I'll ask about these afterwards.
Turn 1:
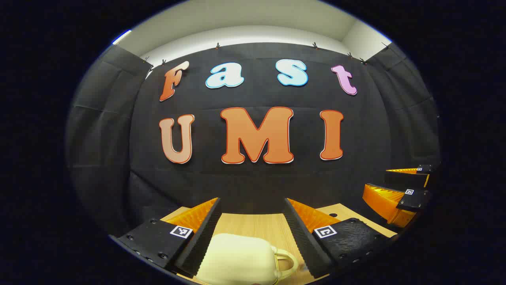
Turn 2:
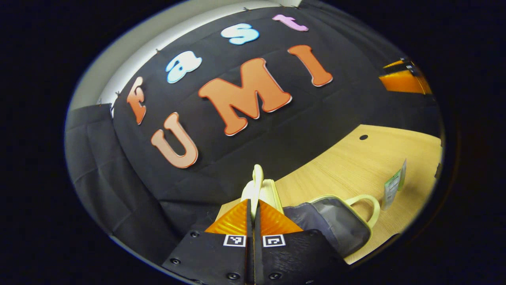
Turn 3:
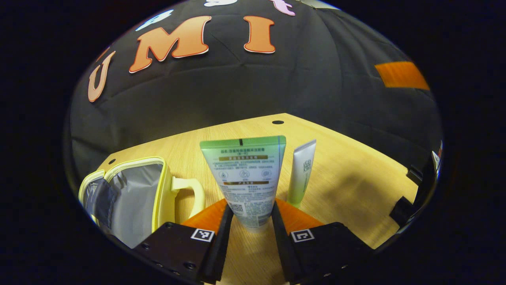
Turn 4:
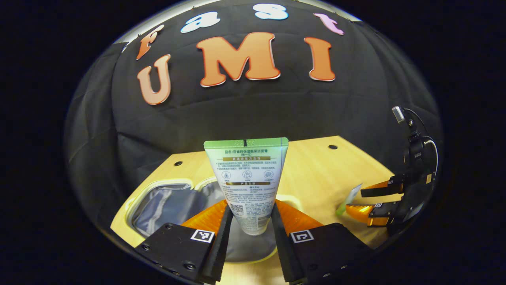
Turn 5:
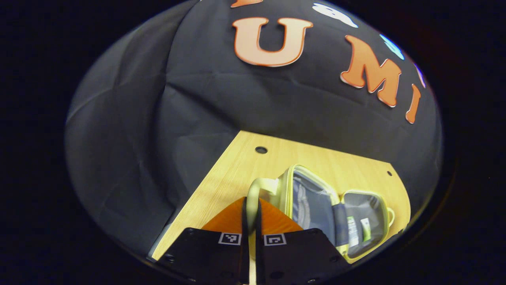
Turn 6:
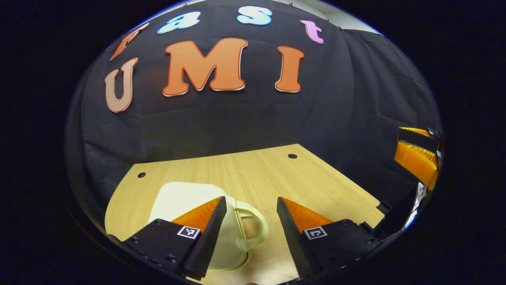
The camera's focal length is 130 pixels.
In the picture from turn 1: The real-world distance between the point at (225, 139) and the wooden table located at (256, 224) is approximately fifty-five centimetres.
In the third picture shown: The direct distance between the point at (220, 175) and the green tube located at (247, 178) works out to two centimetres.
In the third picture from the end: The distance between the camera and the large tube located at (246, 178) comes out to eight centimetres.
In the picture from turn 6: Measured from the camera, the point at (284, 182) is forty-eight centimetres away.
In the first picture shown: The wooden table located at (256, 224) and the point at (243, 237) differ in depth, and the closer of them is the point at (243, 237).
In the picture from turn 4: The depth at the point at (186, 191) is thirty-five centimetres.
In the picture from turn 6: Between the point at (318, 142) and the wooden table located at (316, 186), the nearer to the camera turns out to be the wooden table located at (316, 186).
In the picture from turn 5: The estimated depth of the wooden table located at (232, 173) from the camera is forty-one centimetres.
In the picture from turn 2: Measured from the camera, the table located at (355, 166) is forty centimetres away.
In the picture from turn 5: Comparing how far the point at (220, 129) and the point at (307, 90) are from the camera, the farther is the point at (220, 129).
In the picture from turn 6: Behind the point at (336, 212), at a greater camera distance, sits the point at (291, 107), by thirty-five centimetres.
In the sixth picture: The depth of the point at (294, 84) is fifty-nine centimetres.
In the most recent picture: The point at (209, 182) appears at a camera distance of forty-nine centimetres.
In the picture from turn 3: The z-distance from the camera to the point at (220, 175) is eight centimetres.
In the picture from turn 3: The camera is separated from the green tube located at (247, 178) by eight centimetres.
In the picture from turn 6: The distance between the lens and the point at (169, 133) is fifty-four centimetres.
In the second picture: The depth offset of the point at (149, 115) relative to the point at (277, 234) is forty-nine centimetres.
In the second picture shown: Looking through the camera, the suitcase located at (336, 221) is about twenty-five centimetres away.
